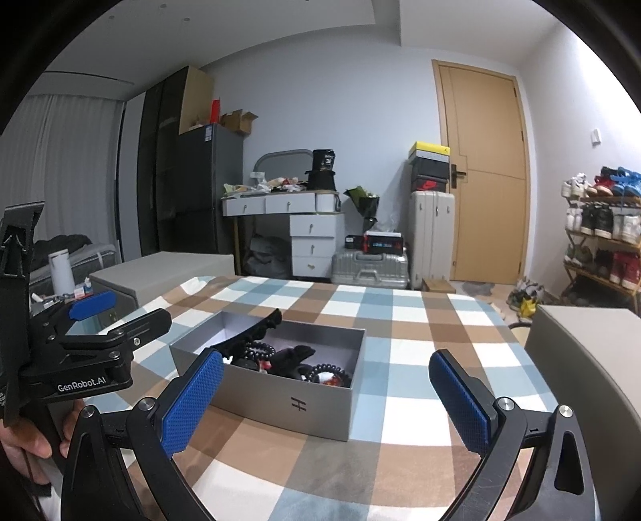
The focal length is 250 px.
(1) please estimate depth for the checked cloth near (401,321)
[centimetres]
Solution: 40.3
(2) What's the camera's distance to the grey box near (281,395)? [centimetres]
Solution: 17.8
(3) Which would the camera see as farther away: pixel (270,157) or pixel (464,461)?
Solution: pixel (270,157)
